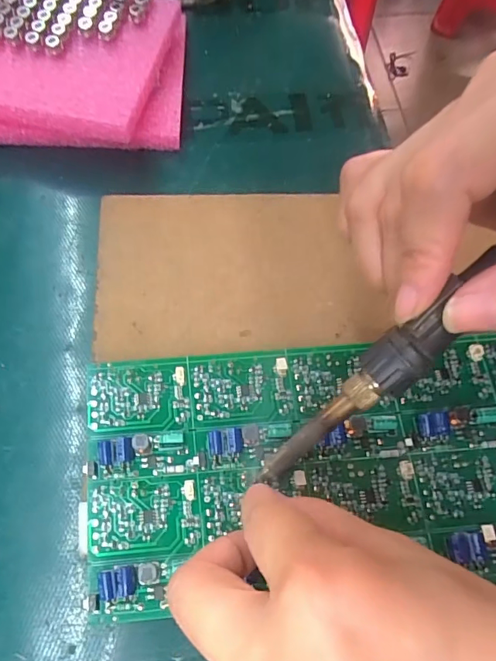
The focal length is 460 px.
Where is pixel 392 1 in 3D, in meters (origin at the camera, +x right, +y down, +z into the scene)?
(0.415, -0.954, 1.598)

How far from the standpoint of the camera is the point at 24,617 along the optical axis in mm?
159

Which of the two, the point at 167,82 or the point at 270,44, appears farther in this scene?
the point at 270,44

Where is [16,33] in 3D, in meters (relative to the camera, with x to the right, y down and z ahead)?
(-0.128, -0.158, 0.269)

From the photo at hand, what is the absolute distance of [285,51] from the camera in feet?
1.12

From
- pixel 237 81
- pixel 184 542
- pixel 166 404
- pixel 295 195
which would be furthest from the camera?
pixel 237 81

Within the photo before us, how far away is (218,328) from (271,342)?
0.03 meters

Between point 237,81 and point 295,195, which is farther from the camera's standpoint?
point 237,81

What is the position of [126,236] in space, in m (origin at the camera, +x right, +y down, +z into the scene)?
(-0.067, -0.048, 0.253)

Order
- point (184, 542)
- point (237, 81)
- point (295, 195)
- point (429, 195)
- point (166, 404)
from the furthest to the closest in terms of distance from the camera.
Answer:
point (237, 81) > point (295, 195) > point (166, 404) > point (184, 542) > point (429, 195)

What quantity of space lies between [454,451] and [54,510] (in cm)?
17.6

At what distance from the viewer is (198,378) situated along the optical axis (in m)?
0.20

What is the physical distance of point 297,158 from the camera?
29.8 cm

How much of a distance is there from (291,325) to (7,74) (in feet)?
0.68

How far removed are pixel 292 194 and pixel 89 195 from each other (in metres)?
0.11

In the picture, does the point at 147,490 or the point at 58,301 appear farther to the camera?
the point at 58,301

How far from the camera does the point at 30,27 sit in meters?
0.27

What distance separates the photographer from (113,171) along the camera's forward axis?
28.1 centimetres

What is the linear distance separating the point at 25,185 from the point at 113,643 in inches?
9.45

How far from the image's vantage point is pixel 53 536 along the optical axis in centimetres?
17.5

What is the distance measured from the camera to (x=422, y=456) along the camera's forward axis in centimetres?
19.8

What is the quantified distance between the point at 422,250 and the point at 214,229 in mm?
143

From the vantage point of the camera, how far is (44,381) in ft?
0.69
